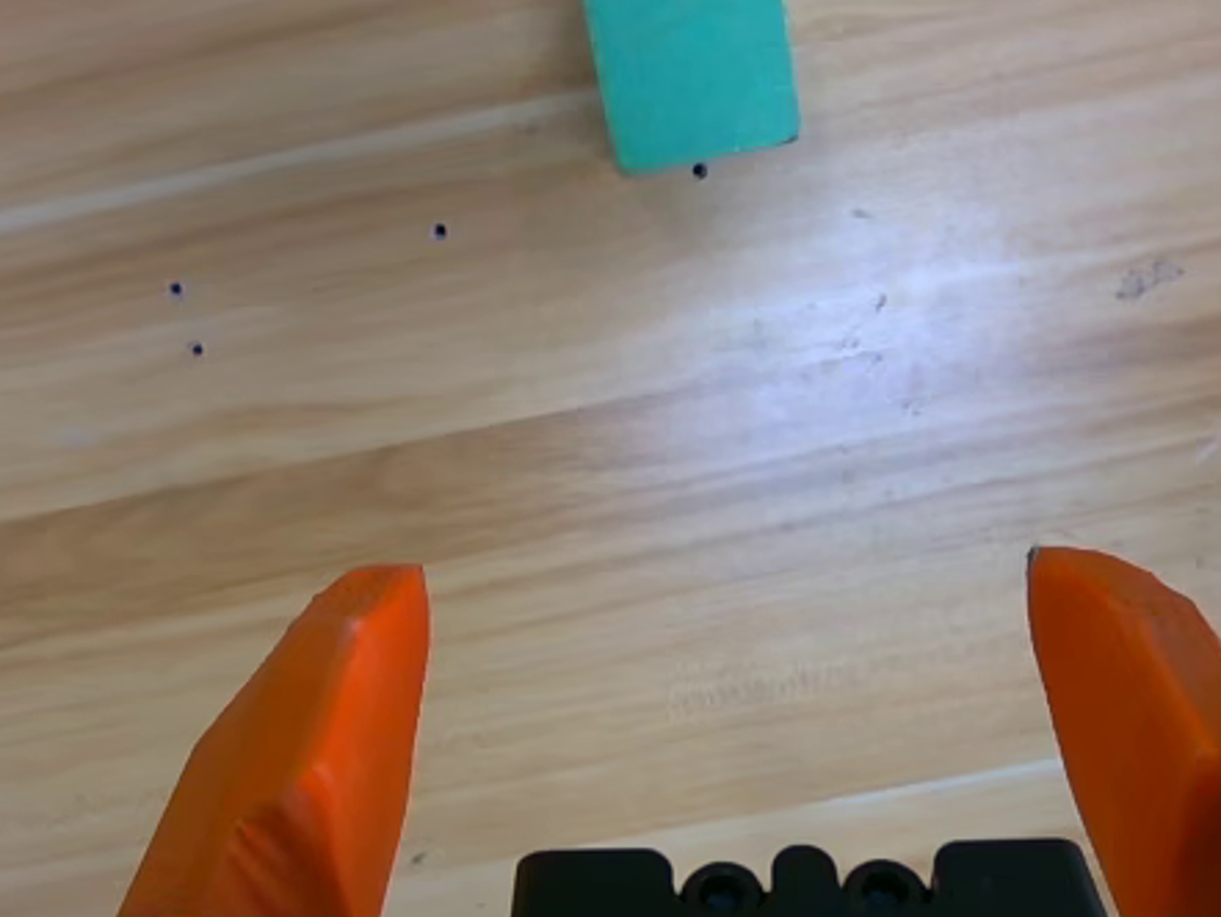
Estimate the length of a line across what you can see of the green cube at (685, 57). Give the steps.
Physical size ≈ 4.0 cm
Edges: (597, 74), (787, 39)
Apparent size = √((787 − 597)² + (74 − 39)²) = 193 px
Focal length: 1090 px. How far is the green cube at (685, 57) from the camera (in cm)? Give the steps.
Depth = focal length × physical size / apparent size = 1090 × 4.0 / 193 = 22.6 cm
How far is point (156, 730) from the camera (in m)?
0.324
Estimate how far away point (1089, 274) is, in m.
0.285
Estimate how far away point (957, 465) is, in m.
0.304
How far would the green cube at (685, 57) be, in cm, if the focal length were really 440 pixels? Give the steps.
Depth = focal length × physical size / apparent size = 440 × 4.0 / 193 = 9.1 cm
